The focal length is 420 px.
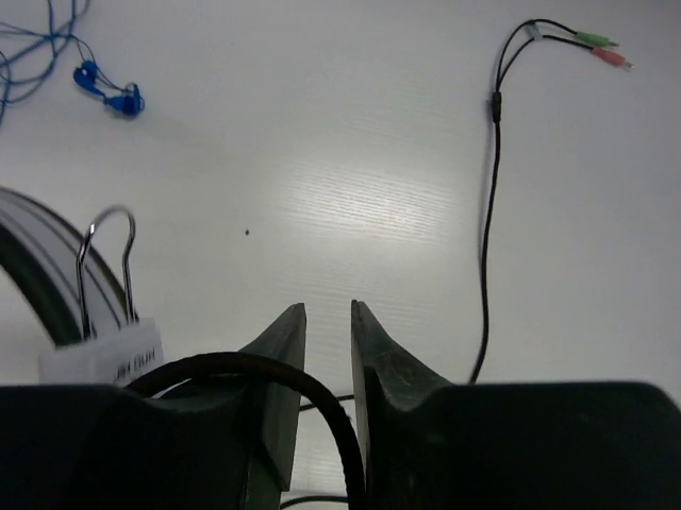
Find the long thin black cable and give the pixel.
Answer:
(490, 213)

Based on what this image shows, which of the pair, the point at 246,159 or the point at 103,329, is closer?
the point at 103,329

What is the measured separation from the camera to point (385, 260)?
0.380 m

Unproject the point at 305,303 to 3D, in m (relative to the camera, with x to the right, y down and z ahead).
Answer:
(-0.032, 0.039, 0.367)

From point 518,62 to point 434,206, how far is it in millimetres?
178

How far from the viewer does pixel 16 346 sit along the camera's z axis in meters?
0.332

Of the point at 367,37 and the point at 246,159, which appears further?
the point at 367,37

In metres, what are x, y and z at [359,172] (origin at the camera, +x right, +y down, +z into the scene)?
(0.015, -0.078, 0.385)

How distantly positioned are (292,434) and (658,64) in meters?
0.540

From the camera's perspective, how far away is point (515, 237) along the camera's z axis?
40.0 centimetres

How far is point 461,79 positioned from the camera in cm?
40.8

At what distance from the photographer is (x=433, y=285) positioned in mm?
384

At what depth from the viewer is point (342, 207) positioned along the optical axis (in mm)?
379

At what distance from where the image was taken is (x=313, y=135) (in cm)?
38.2

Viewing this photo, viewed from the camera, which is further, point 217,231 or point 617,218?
point 617,218

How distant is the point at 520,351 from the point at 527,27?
1.067 feet

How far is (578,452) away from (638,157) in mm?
505

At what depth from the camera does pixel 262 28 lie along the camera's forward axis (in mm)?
385
